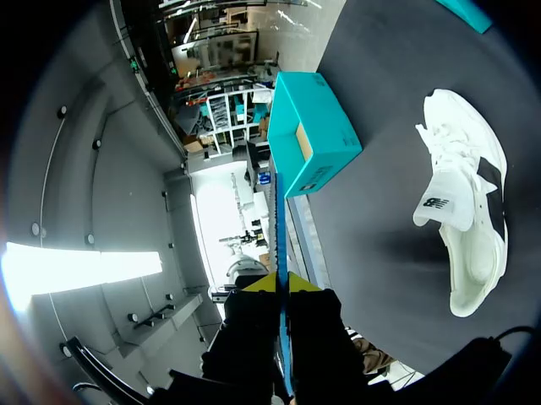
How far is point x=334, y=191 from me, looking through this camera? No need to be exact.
About 0.59 m.
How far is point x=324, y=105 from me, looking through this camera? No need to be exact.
About 0.40 m.
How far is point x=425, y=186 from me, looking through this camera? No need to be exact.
About 0.24 m.
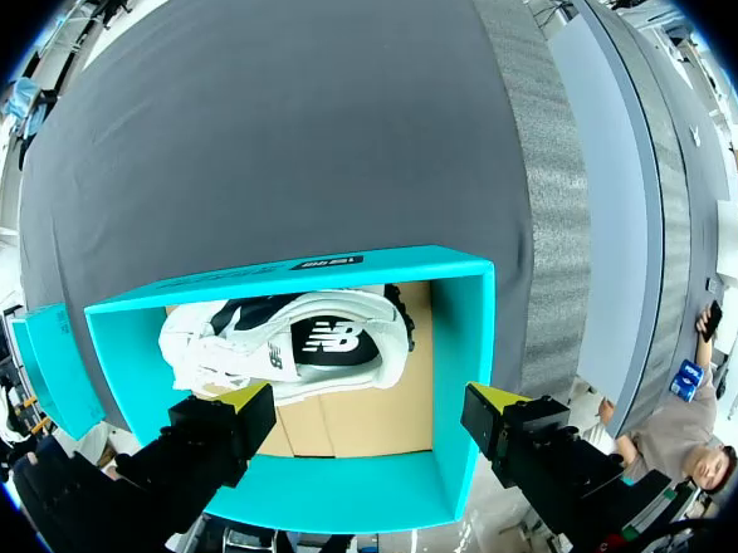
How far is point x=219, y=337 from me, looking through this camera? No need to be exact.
About 0.20 m.
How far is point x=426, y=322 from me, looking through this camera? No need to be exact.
About 0.29 m.
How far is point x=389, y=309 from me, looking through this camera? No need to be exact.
About 0.20 m.
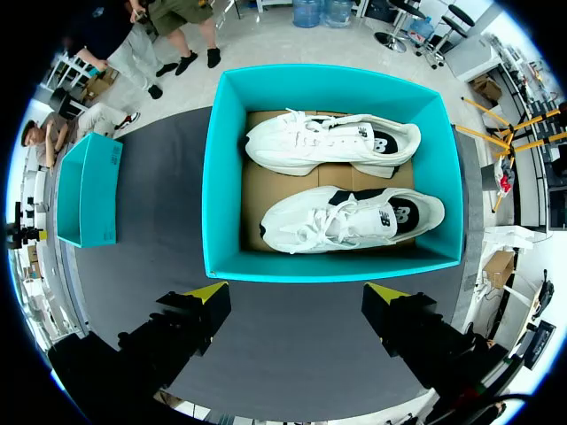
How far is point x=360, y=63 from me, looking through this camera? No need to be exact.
About 0.35 m.
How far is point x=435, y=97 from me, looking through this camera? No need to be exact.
About 0.21 m.
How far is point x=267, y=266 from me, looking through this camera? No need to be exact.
About 0.24 m.
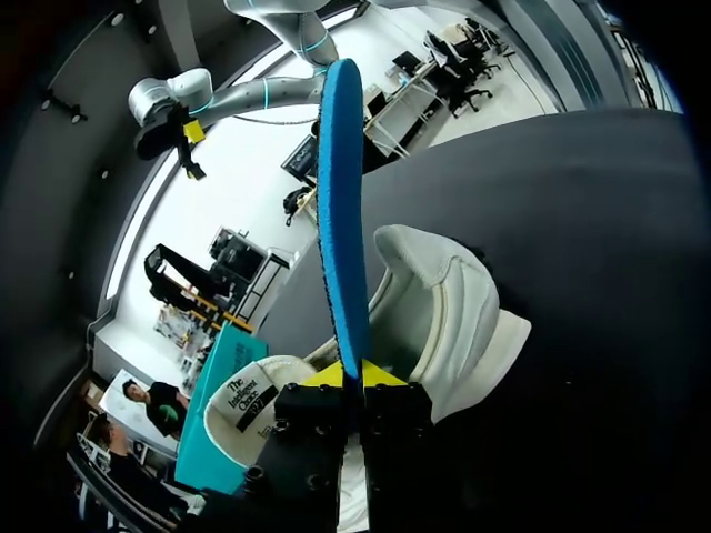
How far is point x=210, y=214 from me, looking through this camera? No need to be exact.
About 2.51 m.
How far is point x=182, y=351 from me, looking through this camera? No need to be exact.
About 2.60 m.
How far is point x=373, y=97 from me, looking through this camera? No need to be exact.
About 2.48 m.
